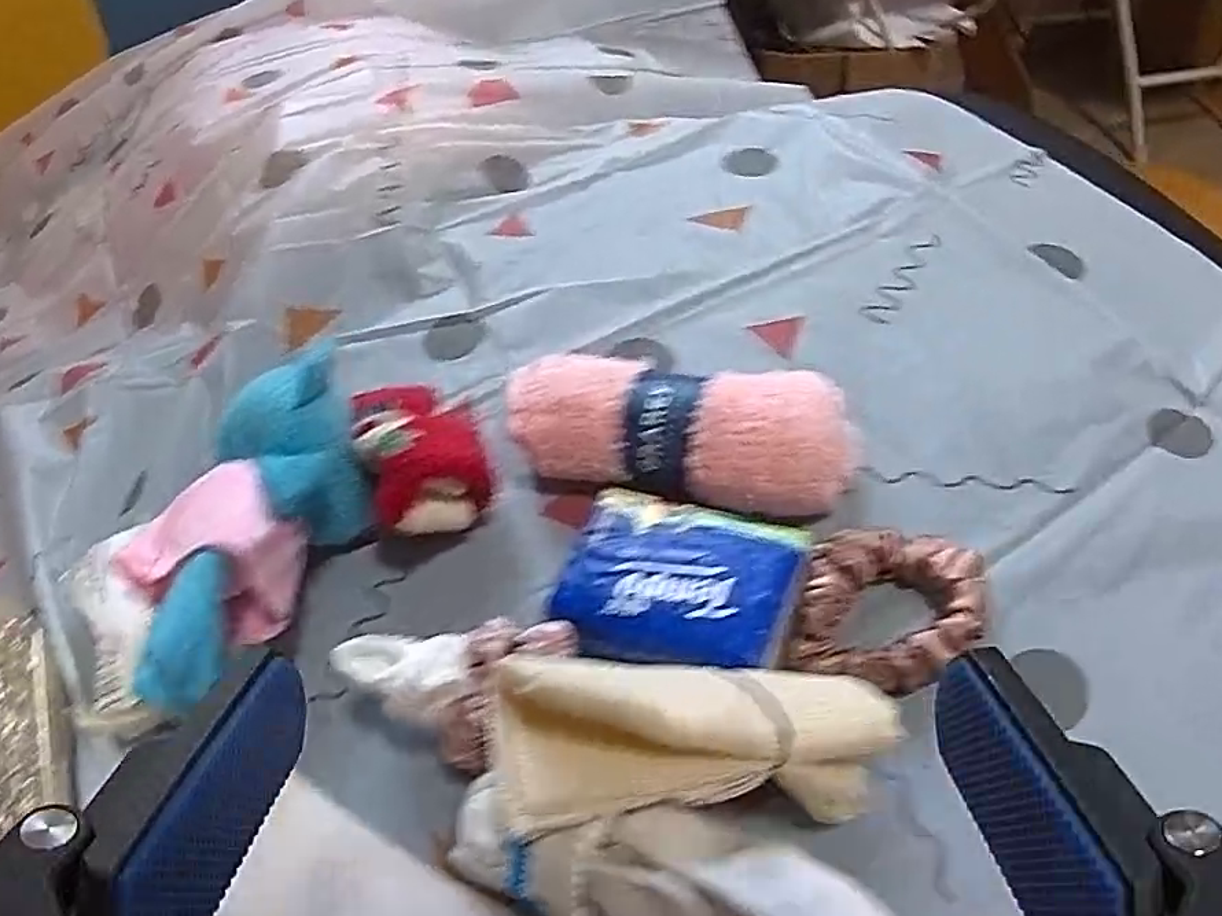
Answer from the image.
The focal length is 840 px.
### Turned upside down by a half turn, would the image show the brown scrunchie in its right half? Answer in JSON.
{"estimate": "no"}

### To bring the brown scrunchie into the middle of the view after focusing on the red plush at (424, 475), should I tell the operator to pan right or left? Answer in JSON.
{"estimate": "right"}

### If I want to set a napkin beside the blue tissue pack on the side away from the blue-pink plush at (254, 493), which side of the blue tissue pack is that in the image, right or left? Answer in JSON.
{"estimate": "right"}

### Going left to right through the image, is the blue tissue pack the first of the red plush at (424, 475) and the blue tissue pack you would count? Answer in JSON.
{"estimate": "no"}

